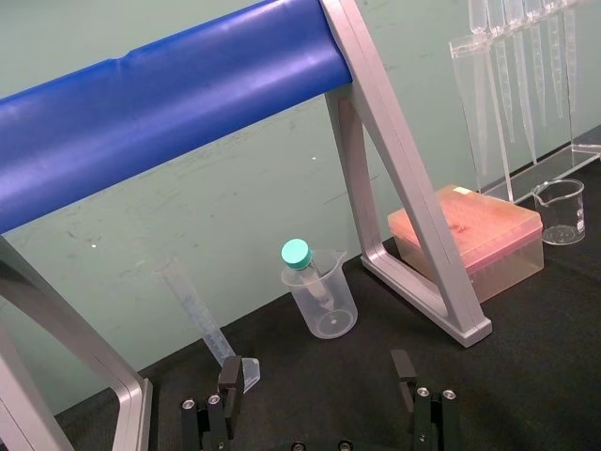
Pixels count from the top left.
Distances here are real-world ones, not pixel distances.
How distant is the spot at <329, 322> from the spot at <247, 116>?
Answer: 19.6 centimeters
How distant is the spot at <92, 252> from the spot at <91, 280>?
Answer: 5.7 centimeters
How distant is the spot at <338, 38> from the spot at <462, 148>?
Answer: 60.2 centimeters
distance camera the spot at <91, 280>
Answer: 65.6 centimeters
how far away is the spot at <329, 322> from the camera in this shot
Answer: 34.1 centimeters
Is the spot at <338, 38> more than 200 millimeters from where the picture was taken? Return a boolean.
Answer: True
